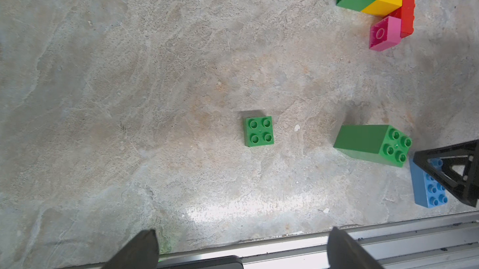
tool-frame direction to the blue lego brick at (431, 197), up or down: down
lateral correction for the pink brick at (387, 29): right
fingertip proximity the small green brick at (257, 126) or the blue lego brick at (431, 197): small green brick
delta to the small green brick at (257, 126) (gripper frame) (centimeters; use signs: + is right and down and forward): [2, 4, 16]
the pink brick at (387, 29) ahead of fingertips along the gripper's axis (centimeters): 24
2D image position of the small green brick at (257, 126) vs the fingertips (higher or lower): higher
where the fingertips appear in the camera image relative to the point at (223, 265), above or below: above
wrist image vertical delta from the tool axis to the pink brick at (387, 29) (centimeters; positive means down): -5
